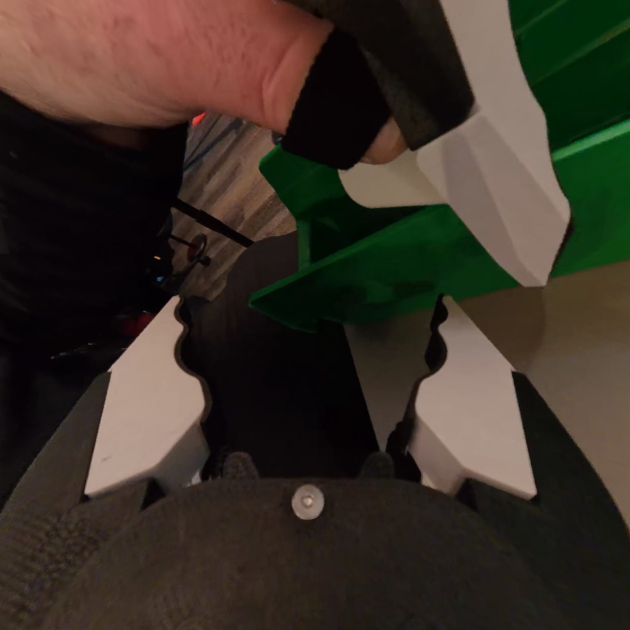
- ok so the point at (206, 70) and the point at (49, 248), which one is further away from the camera in this shot
- The point at (49, 248)
- What depth does the camera see the point at (609, 562) at?
- 47 mm
- Does the point at (426, 336) lie farther from the camera than the point at (511, 244)? (Y/N)
- Y
- Give me the direct distance from the point at (511, 244) to the point at (147, 316).
- 1024 mm
- Depth comparison between the point at (147, 316) and the point at (33, 75): which is farther?
- The point at (147, 316)
